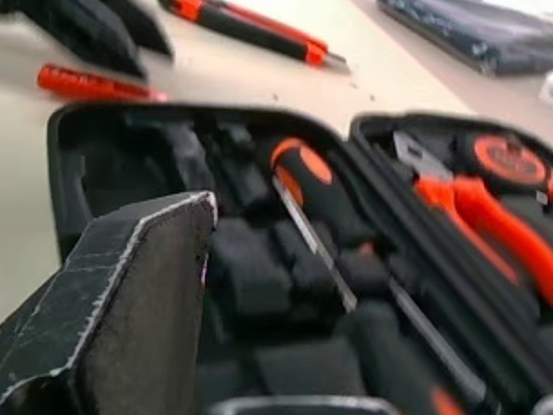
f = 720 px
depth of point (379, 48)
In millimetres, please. Estimated at 625 millimetres.
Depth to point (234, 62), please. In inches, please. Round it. I'd estimate 20 inches.
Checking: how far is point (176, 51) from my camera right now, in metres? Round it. The depth is 0.48 metres.
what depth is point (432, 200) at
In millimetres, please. Roughly 329 millimetres.
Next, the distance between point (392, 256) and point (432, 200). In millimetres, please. Just about 50 millimetres.
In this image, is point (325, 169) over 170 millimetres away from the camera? Yes
